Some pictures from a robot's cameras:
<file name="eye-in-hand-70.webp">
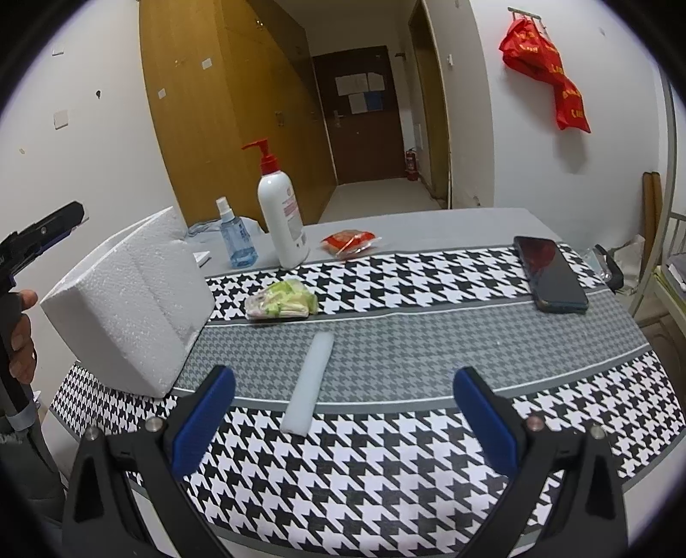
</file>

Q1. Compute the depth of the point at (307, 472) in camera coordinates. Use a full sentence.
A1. The z-distance from the camera to the point at (307, 472) is 160mm.

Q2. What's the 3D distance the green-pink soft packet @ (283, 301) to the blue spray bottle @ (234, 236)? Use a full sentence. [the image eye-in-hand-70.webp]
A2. A straight line from the green-pink soft packet @ (283, 301) to the blue spray bottle @ (234, 236) would be 194mm long.

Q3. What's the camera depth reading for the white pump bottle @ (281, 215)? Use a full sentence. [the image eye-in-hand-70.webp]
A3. The photo places the white pump bottle @ (281, 215) at a depth of 352mm.

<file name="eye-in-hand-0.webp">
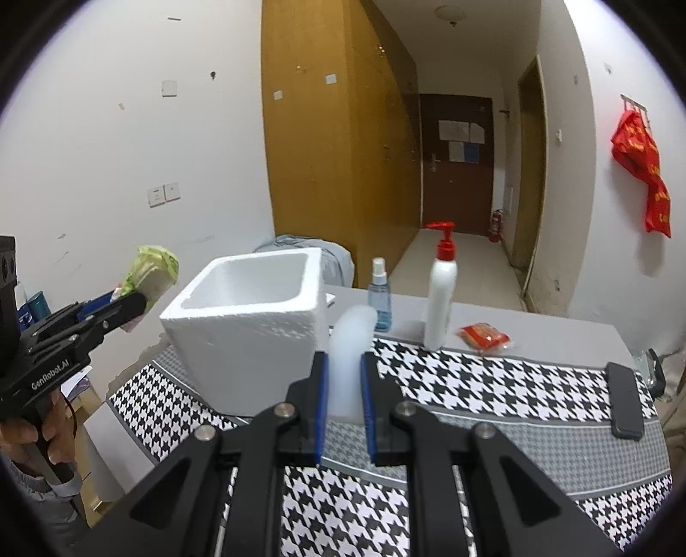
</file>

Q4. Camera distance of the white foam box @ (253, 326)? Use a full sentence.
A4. In camera coordinates, the white foam box @ (253, 326) has a depth of 236mm.

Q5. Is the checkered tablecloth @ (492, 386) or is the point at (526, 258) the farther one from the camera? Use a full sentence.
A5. Of the checkered tablecloth @ (492, 386) and the point at (526, 258), the more distant from the viewpoint is the point at (526, 258).

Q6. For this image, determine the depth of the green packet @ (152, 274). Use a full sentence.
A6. The green packet @ (152, 274) appears at a camera distance of 149mm.

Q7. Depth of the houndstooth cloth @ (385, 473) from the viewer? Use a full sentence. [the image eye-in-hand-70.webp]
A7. Seen from the camera, the houndstooth cloth @ (385, 473) lies at a depth of 151mm.

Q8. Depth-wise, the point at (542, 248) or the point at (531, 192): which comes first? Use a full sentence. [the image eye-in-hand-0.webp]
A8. Checking the point at (542, 248) against the point at (531, 192), the one with less depth is the point at (542, 248).

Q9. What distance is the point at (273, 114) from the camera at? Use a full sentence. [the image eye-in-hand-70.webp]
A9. The point at (273, 114) has a depth from the camera of 1556mm.

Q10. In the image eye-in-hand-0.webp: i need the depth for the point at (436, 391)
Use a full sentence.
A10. The point at (436, 391) lies at roughly 326mm from the camera.

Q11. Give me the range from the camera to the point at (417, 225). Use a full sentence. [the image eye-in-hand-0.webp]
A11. The distance from the camera to the point at (417, 225) is 3544mm.

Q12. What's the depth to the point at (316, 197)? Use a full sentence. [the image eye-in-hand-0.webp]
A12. The point at (316, 197) sits 1486mm from the camera.

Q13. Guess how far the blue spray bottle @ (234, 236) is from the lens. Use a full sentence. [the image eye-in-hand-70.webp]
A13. The estimated depth of the blue spray bottle @ (234, 236) from the camera is 411mm.

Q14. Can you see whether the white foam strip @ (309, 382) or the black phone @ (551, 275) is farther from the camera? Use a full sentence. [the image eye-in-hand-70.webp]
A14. From the camera's viewpoint, the farther of the white foam strip @ (309, 382) and the black phone @ (551, 275) is the black phone.

